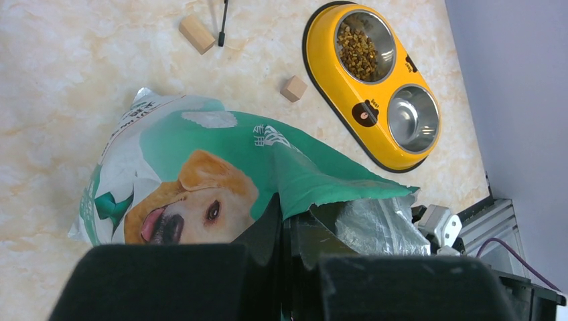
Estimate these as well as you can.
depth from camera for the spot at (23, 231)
Around 36.5 cm
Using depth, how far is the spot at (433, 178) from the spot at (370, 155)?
Around 18.6 cm
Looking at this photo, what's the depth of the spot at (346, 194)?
Around 13.6 cm
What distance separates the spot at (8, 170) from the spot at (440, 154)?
Around 76.5 cm
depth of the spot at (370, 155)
Around 58.1 cm
